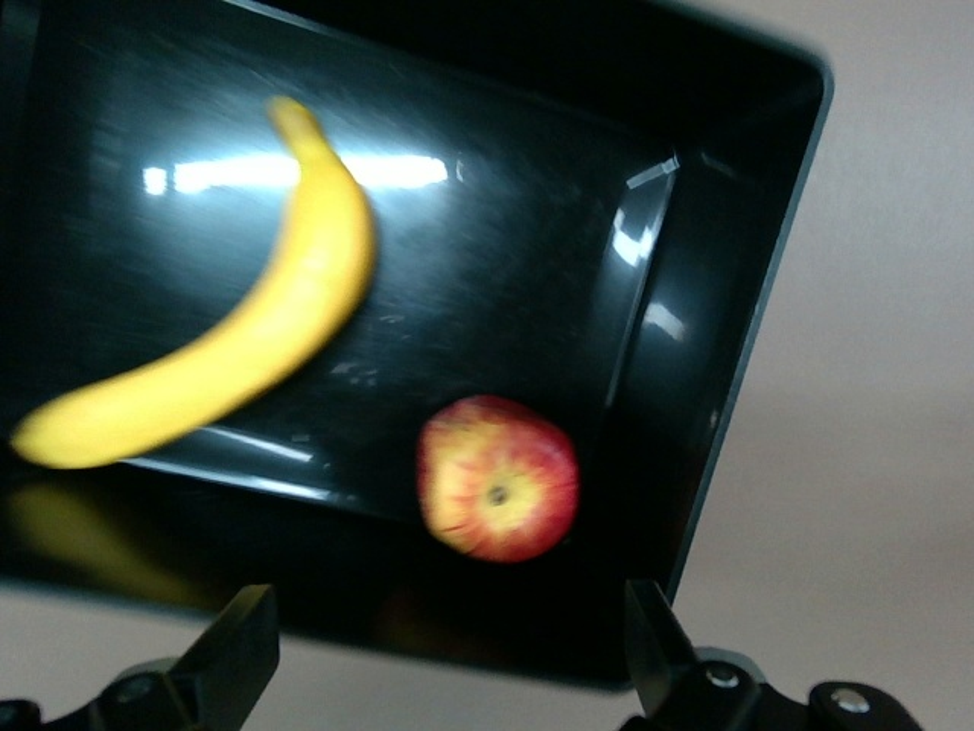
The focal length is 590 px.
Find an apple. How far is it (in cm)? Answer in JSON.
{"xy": [498, 468], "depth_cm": 24.3}
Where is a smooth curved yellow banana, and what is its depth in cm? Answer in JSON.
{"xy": [312, 285], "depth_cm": 25.0}
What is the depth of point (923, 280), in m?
0.327
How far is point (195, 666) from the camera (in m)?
0.114
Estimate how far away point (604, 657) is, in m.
0.237
